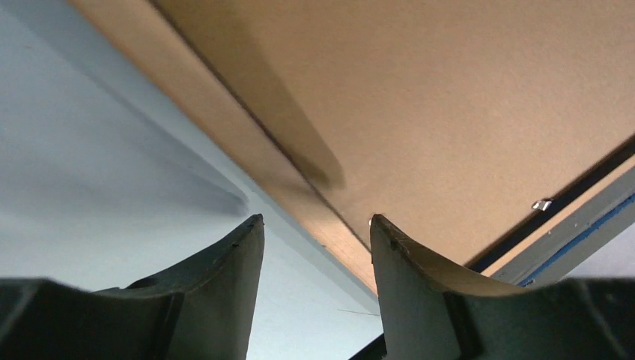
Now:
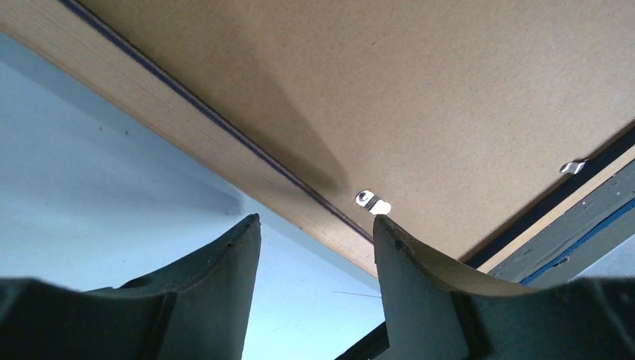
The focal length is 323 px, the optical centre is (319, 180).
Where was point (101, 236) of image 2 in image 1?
[140, 258]
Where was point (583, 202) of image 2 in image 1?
[549, 233]
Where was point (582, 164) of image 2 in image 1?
[548, 203]
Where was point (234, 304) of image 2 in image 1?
on the gripper
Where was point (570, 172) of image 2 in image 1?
[539, 208]
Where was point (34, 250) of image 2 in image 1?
[78, 270]
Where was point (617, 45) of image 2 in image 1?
[581, 108]
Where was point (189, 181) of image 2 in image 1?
[227, 210]
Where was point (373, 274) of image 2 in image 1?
[371, 293]
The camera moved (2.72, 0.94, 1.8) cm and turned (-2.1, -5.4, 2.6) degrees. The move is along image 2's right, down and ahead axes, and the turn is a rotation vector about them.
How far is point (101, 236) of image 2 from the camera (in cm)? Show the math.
Same point in image 1: (140, 258)
Lens distortion: small
With the camera's turn undone = (140, 258) rotated by (2.1, 5.4, -2.6) degrees = (182, 249)
Parallax in x = 182 - 101 = 81 px
Pixels from centre = 182 - 319 = -137 px
Depth = (focal length * move right - pixels from centre * move ahead) / parallax = (323 * 2.72 - (-137) * 1.8) / 81 = (878.56 - (-246.6)) / 81 = 1125.16 / 81 = 13.9 cm
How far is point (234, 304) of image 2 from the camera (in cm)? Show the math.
Same point in image 1: it moves with the camera, so can't triangulate
Estimated depth: about 10.2 cm
